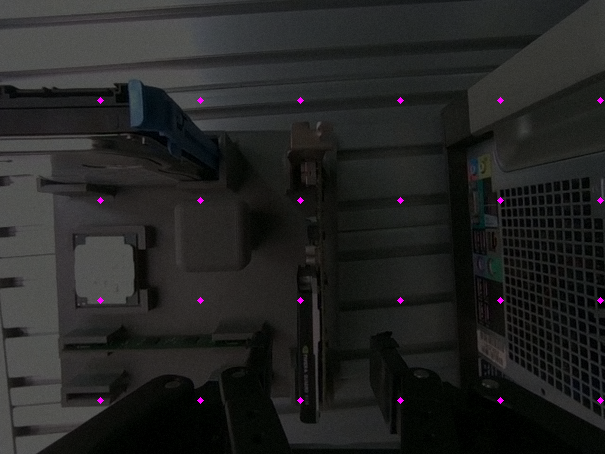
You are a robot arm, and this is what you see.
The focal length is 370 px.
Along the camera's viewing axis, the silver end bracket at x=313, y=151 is 17.7 cm out.
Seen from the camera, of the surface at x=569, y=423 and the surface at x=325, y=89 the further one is the surface at x=325, y=89.
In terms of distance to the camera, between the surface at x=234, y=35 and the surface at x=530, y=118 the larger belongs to the surface at x=234, y=35.
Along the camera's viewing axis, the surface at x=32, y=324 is 29.5 cm out.
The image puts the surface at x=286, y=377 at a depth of 29.2 cm.
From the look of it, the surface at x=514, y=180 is 22.1 cm from the camera.
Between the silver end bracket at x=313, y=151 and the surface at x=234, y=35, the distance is 17.1 cm.
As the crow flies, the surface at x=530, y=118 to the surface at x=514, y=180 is 3.6 cm.
